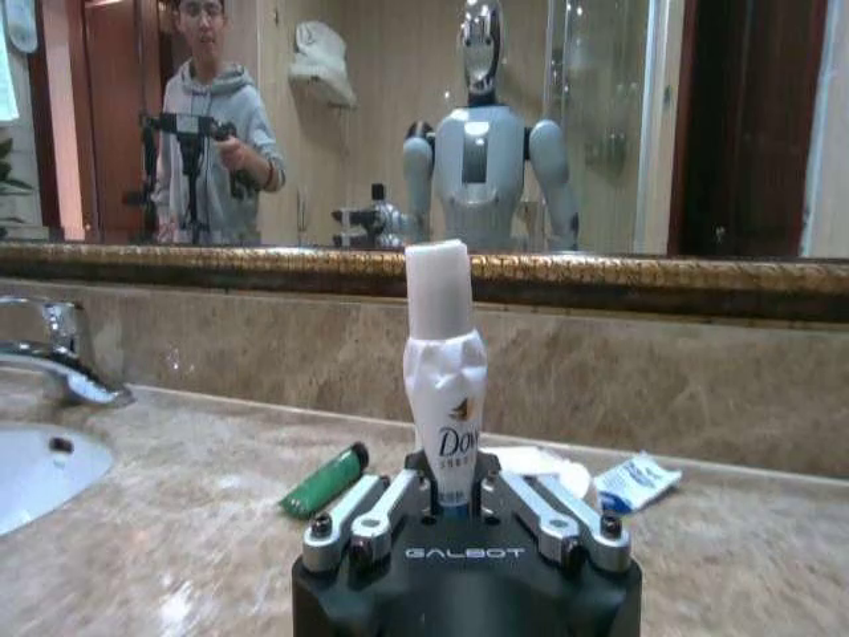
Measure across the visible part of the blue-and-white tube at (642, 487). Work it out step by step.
True span ≈ 5.2 cm
Opposite edges: (626, 459), (651, 503)
Apparent span = sqrt((651 - 626)^2 + (503 - 459)^2) = 51 px
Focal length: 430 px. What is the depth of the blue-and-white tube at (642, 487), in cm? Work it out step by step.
Distance from the camera = focal length * true span / apparent span = 430 * 5.2 / 51 = 43.8 cm
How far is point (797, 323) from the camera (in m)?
0.46
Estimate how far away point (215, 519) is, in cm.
40.9
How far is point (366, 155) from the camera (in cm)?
252.4
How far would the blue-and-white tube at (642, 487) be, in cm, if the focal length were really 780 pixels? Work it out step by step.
Distance from the camera = focal length * true span / apparent span = 780 * 5.2 / 51 = 79.5 cm
